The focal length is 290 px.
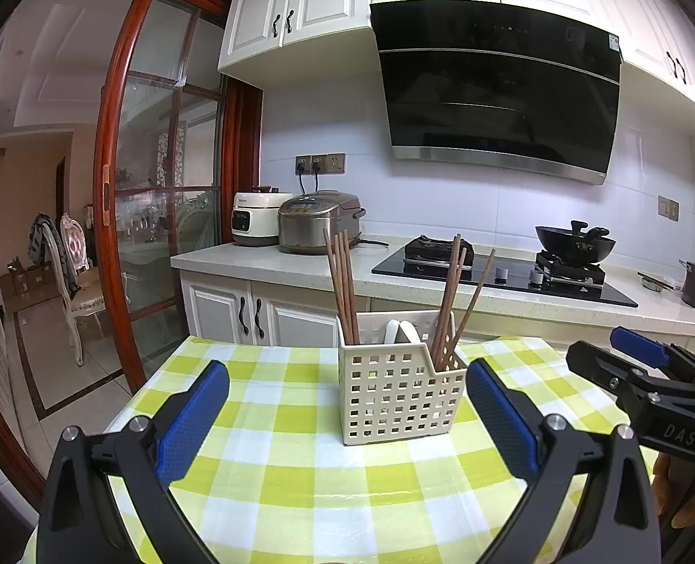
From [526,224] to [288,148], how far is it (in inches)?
45.33

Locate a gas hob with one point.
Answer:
(505,269)

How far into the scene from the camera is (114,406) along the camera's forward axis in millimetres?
1107

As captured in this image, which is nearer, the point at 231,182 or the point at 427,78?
the point at 427,78

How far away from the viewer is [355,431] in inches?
11.83

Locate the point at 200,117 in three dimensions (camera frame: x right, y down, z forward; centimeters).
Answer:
(-71.2, -79.9, 109.4)

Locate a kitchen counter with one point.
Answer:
[302,260]

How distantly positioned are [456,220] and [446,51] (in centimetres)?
67.7

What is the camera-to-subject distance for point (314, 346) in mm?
819

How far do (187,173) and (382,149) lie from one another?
89.9cm

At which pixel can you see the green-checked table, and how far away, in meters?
(302, 488), 0.245 meters

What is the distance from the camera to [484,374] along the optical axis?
98mm

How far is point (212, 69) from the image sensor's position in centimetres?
103.9

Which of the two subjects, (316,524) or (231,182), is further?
(231,182)

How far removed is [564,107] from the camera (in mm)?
640

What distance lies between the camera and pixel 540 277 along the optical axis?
62.1 cm

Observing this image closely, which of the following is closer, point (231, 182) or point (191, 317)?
point (191, 317)

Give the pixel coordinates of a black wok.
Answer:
(575, 246)

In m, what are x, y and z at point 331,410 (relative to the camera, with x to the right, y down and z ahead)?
(-0.023, 0.181, 0.378)

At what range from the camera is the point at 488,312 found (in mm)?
589

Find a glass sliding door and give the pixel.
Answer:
[162,208]

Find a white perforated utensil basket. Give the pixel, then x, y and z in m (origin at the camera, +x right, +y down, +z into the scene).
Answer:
[395,395], at (0.052, 0.121, 0.289)

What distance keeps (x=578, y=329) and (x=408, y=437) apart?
0.521 meters
